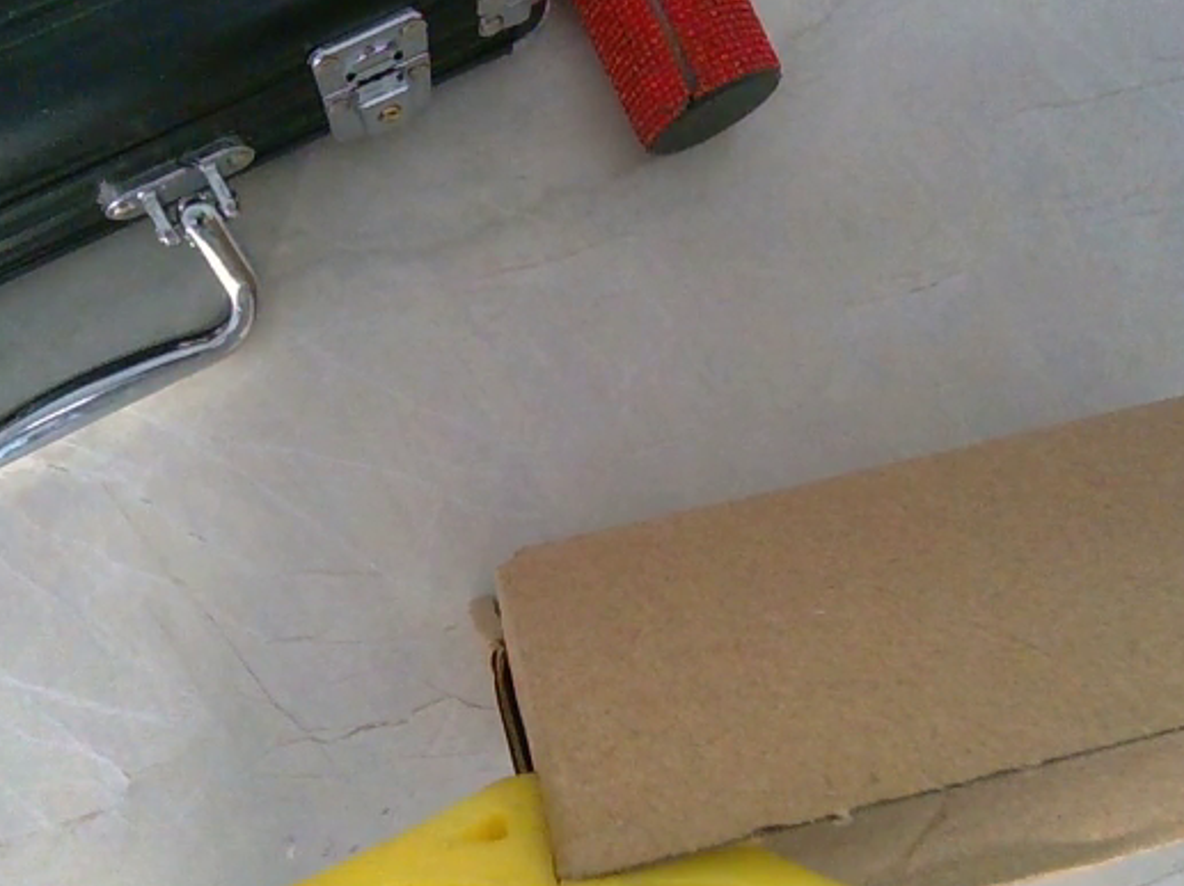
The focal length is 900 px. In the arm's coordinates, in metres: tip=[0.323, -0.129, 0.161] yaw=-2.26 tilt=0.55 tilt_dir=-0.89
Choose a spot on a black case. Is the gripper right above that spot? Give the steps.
Black case: at (62, 62)
Going straight down, the gripper lands at: (490, 680)
Error right in the image ≈ -0.084 m
Error up in the image ≈ 0.126 m
Image right, in the arm's axes = (cos(yaw), sin(yaw)) = (cos(-2.26), sin(-2.26)) = (-0.636, -0.772)
Image up, in the arm's axes = (-sin(yaw), cos(yaw)) = (0.772, -0.636)
Move = error right × image right + error up × image up = -0.084 × (-0.636, -0.772) + 0.126 × (0.772, -0.636) = (0.151, -0.015) m
New position = tip + move = (0.323, -0.129) + (0.151, -0.015) = (0.474, -0.144) m
Length of the move = √(0.151² + (-0.015)²) = 0.152 m
Lined up (within 0.02 m)? 0.152 ≥ 0.02, so no
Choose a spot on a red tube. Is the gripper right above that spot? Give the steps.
Red tube: at (672, 40)
Going straight down, the gripper lands at: (490, 680)
Error right in the image ≈ 0.041 m
Error up in the image ≈ 0.153 m
Image right, in the arm's axes = (cos(yaw), sin(yaw)) = (cos(-2.26), sin(-2.26)) = (-0.636, -0.772)
Image up, in the arm's axes = (-sin(yaw), cos(yaw)) = (0.772, -0.636)
Move = error right × image right + error up × image up = 0.041 × (-0.636, -0.772) + 0.153 × (0.772, -0.636) = (0.092, -0.129) m
New position = tip + move = (0.323, -0.129) + (0.092, -0.129) = (0.415, -0.258) m
Length of the move = √(0.092² + (-0.129)²) = 0.158 m
Lined up (within 0.02 m)? 0.158 ≥ 0.02, so no
